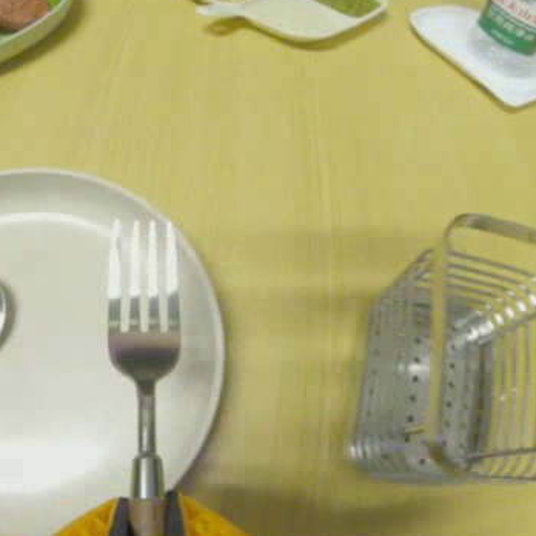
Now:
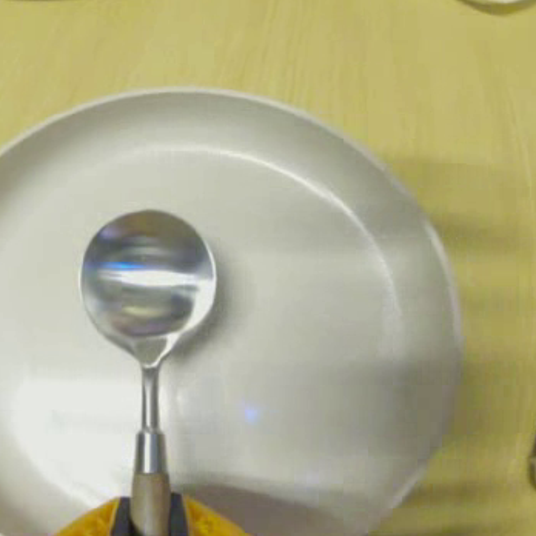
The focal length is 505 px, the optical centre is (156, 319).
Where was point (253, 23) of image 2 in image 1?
[91, 99]
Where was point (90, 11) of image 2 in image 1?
out of view
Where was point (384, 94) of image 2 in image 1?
[198, 147]
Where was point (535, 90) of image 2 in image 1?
[354, 117]
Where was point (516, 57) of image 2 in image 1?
[338, 89]
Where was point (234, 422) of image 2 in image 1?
[67, 428]
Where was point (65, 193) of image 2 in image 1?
out of view
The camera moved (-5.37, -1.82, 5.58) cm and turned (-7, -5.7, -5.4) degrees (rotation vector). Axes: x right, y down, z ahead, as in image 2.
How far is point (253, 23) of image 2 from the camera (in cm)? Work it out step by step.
In image 1: (91, 99)
Lens distortion: too large to triangulate
Estimated depth ≈ 25.0 cm
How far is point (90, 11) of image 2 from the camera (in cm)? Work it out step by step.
In image 1: out of view, so can't triangulate
Estimated depth ≈ 26.7 cm
